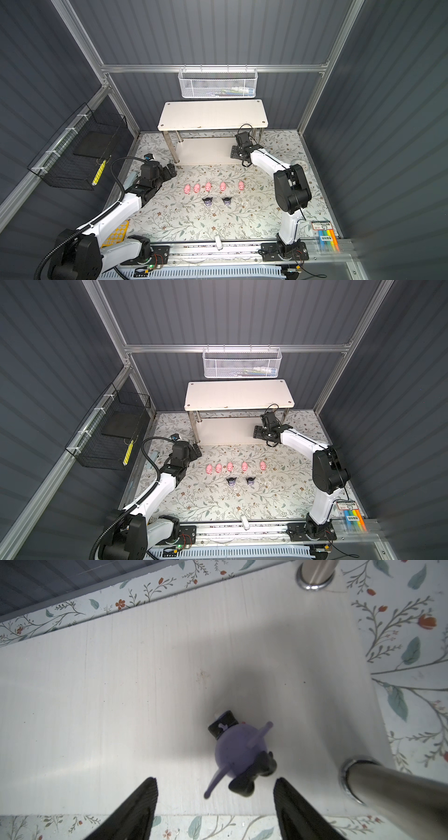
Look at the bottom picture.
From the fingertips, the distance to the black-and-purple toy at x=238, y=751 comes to 0.024m.
